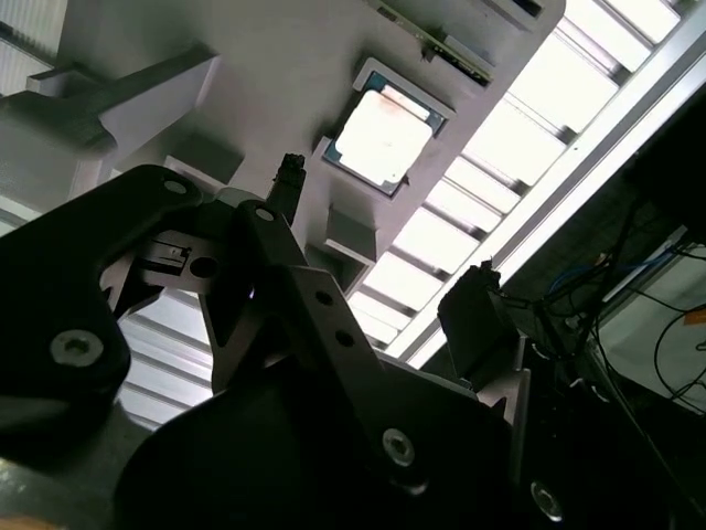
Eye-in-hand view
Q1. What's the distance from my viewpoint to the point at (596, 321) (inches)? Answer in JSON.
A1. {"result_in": 49.1}

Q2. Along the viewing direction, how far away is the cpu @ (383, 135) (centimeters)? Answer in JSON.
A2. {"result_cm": 23.9}

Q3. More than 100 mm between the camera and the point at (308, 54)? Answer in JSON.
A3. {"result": true}

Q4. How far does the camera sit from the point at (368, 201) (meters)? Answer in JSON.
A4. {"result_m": 0.276}

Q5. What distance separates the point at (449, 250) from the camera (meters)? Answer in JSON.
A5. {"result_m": 0.303}

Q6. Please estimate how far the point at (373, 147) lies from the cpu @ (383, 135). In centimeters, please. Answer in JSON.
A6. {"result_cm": 0.9}

